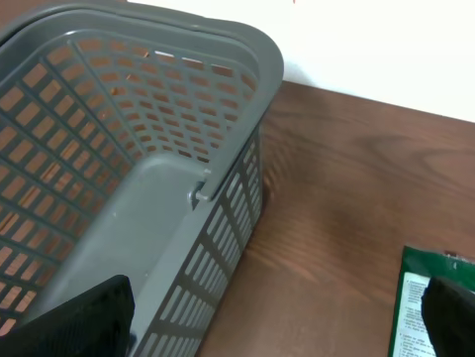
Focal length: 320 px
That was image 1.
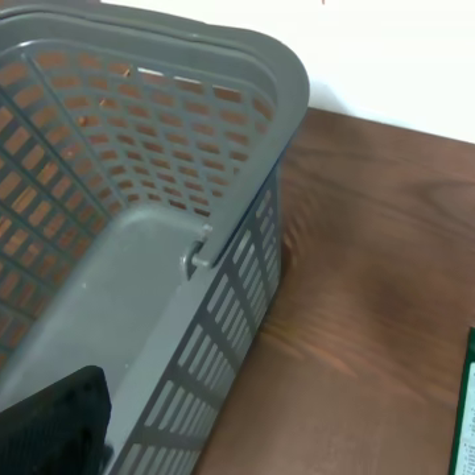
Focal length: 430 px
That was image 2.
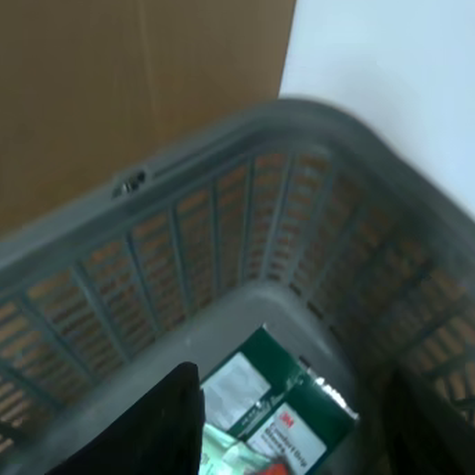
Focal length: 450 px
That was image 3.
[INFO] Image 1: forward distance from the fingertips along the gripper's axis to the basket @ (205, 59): 274 mm
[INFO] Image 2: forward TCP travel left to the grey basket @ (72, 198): 363 mm
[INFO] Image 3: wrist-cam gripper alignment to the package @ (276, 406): 15 mm left, 292 mm down
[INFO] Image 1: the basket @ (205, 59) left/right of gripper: left
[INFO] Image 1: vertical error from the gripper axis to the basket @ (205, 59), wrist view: 37 mm up
